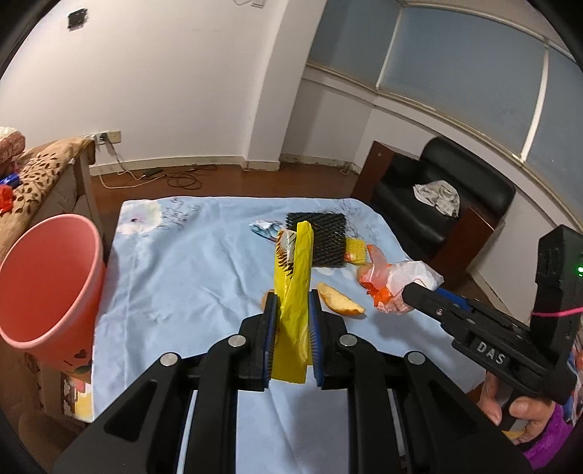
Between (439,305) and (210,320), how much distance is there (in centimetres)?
21.9

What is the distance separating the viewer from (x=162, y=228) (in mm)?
291

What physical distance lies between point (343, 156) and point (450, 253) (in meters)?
1.688

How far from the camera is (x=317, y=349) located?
7.5cm

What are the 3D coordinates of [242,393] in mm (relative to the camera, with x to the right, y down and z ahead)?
(-47, 144, 172)

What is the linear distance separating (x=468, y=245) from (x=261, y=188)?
1.311m

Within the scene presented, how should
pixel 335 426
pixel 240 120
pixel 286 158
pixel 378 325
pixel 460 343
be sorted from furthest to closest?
pixel 286 158 → pixel 240 120 → pixel 378 325 → pixel 335 426 → pixel 460 343

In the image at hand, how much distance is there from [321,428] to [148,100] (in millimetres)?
1732

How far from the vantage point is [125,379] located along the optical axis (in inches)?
5.26

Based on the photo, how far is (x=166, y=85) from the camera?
1.046 meters

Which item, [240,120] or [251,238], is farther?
[240,120]

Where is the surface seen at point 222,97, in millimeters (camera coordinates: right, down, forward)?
(-492, -1006, 1291)

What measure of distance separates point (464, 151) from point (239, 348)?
1826 mm

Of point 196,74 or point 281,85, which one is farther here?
point 281,85

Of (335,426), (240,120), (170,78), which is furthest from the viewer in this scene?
(240,120)

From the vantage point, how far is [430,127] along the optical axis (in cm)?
146.2

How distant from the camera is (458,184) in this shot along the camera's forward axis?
118.9cm

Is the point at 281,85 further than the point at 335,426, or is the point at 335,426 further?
the point at 281,85

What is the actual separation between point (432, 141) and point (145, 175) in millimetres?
2113

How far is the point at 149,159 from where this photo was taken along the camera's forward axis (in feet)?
4.322

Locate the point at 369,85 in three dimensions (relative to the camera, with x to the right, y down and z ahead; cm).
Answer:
(76.3, -152.4, 173.7)

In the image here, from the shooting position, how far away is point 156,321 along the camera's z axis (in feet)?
0.652

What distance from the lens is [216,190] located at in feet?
4.427
